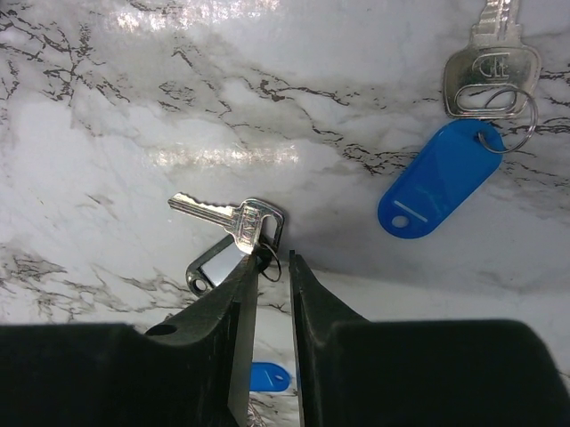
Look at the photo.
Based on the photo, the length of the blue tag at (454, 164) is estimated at forty-nine millimetres.
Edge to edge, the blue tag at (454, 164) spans twenty-two millimetres.
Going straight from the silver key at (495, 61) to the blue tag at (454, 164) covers thirty-one millimetres.
